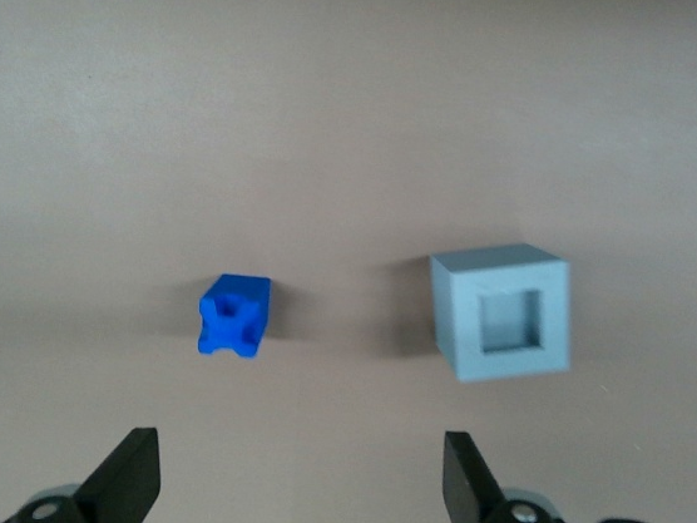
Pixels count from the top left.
<question>How far does the camera sit from pixel (x=663, y=497), in centimeters? No need to be exact. Just the number.</question>
<answer>51</answer>
<question>How far does the camera sit from pixel (x=120, y=433), in centimeters? No need to be exact. Just the number.</question>
<answer>47</answer>
<question>How far does the camera sit from pixel (x=429, y=74), in centimeters? No need to be exact. Just the number.</question>
<answer>42</answer>
<question>How far does the camera sit from pixel (x=49, y=73), in centimeters? No need to be exact. Just the number.</question>
<answer>40</answer>
<question>How far does the camera sit from pixel (x=571, y=21), in centimeters? No need to be exact. Just the number.</question>
<answer>42</answer>
<question>How far does the camera sit from pixel (x=183, y=281), in centimeters? No need to be exact. Just the number.</question>
<answer>44</answer>
